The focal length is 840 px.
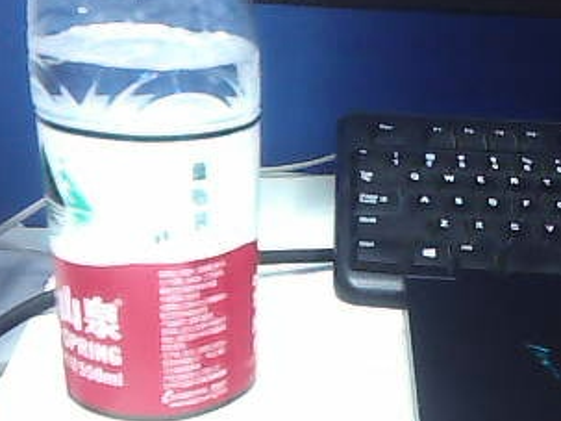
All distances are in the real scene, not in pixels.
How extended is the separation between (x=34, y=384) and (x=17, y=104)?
0.298m

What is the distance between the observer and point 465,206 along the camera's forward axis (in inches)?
17.77

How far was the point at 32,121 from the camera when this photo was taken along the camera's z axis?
1.959 feet

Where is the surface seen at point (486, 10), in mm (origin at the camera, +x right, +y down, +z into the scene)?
(112, -109, 456)

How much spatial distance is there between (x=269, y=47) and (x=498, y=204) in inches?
8.58

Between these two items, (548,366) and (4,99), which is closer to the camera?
(548,366)

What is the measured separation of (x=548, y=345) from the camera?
324mm

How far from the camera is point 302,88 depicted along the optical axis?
1.982 ft

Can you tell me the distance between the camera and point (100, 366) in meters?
0.263

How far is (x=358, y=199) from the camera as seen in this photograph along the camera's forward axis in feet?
1.503

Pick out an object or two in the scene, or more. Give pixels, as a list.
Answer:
- water bottle [150, 127]

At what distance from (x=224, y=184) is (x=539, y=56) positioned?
1.343 ft

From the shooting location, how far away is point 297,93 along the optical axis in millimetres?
605

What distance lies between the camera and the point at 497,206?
451mm

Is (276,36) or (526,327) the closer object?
(526,327)

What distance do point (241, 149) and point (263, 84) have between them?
14.12 inches

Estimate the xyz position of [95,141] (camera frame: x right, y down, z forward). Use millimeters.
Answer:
(-49, -18, 237)
